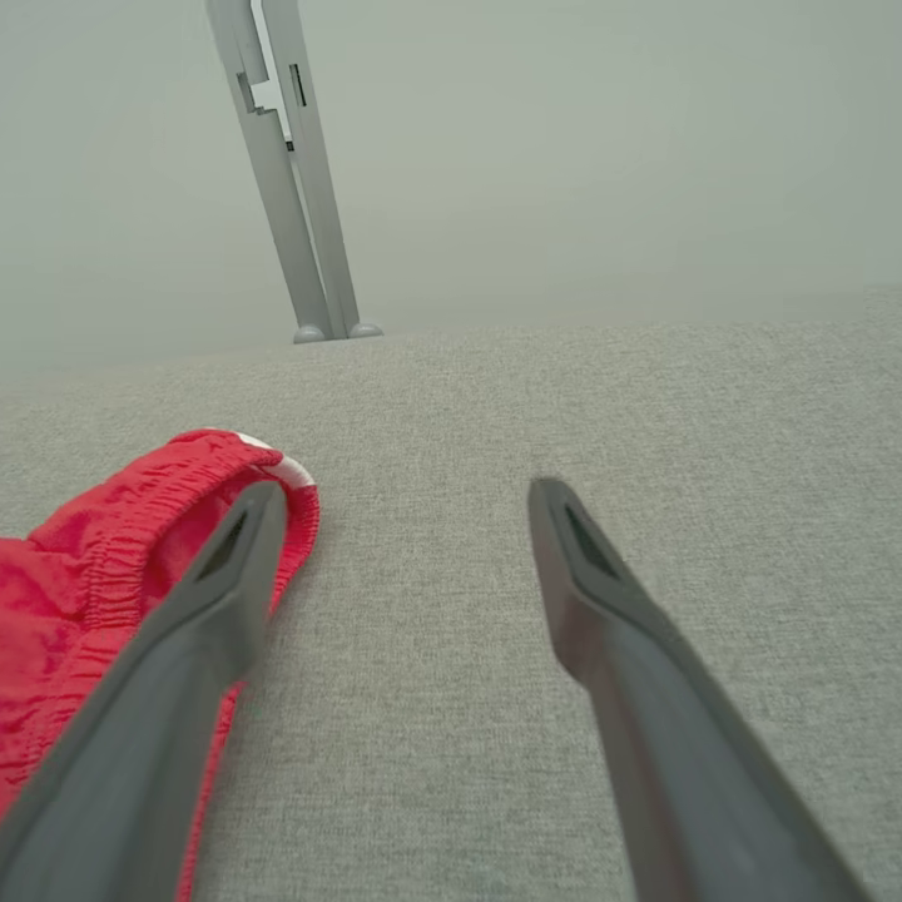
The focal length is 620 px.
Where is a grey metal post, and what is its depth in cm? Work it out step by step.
Pixel: (287, 162)
Opposite edges: (254, 177), (327, 159)
Size in pixels = sqrt((327 - 254)^2 + (177 - 159)^2) = 75 px
Physical size ≈ 7.8 cm
Distance = focal length * physical size / size in pixels = 620 * 7.8 / 75 = 64.5 cm
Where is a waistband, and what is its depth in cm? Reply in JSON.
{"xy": [132, 551], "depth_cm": 19.0}
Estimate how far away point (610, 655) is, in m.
0.07
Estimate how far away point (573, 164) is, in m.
0.58
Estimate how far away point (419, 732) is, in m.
0.19
